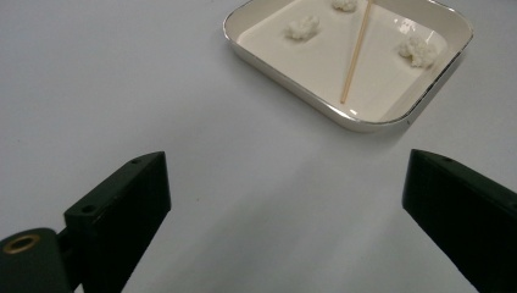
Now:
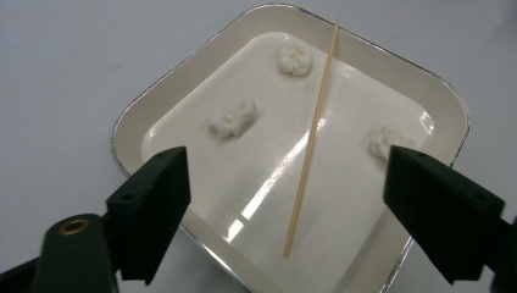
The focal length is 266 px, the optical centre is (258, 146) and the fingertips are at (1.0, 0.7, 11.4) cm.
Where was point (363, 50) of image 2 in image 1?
out of view
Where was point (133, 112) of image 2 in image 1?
[237, 14]
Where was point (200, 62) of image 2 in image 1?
out of view
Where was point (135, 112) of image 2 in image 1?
[238, 15]
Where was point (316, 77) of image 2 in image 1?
[360, 12]
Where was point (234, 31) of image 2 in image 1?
out of view
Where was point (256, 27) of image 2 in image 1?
out of view
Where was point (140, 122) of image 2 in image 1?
[239, 24]
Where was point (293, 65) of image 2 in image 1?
[344, 1]
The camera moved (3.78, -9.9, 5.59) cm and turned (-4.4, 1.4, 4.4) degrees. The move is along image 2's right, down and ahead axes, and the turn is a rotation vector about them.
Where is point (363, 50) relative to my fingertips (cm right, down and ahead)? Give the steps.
Same point in image 1: out of view, so can't triangulate
Depth ≈ 16.6 cm
Right of the camera = (x - centre x) * depth / focal length = (363 - 258) * 16.6 / 266 = 6.6 cm
Down from the camera = (y - centre y) * depth / focal length = (50 - 146) * 16.6 / 266 = -6.0 cm
From the fingertips = (right, down, depth) - fingertips = (6.6, -6.0, 16.6) - (1.0, 0.7, 11.4) = (5.6, -6.7, 5.2) cm
If I closed now, would that point be between the fingertips? no
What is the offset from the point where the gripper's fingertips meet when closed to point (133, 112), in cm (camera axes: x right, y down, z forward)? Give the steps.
Same point in image 1: (237, 14)
Lens distortion: small
Without the rotation = (237, 14) rotated by (4.4, -1.4, -4.4) degrees = (218, -11)
Parallax in y = -11 - 112 = -123 px
Pixels from centre = -11 - 146 = -157 px
Depth = (focal length * move down - pixels from centre * move ahead) / parallax = (266 * (-9.9) - (-157) * 5.59) / (-123) = (-2633.4 - (-877.63)) / (-123) = -1755.77 / (-123) = 14.3 cm
Right of the camera = (x - centre x) * depth / focal length = (133 - 258) * 14.3 / 266 = -6.7 cm
Down from the camera = (y - centre y) * depth / focal length = (112 - 146) * 14.3 / 266 = -1.8 cm
From the fingertips = (right, down, depth) - fingertips = (-6.7, -1.8, 14.3) - (1.0, 0.7, 11.4) = (-7.7, -2.5, 2.9) cm
If I closed now, would that point be between the fingertips? no
